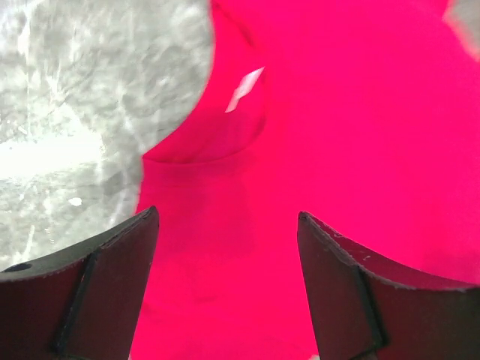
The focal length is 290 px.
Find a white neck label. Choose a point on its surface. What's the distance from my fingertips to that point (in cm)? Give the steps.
Where the fingertips would meet: at (227, 216), depth ≈ 14.9 cm
White neck label: at (244, 89), depth ≈ 26.3 cm
Ahead = object depth − fingertip depth = 26.3 − 14.9 = 11.4 cm
Right of the fingertips ≈ 1.1 cm
Down from the fingertips ≈ -10.0 cm
Distance = √(ahead² + right² + down²) = √(11.4² + 1.1² + (-10.0)²) = 15.2 cm
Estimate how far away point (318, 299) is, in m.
0.110
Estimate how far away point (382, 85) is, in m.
0.319
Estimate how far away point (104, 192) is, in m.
0.234
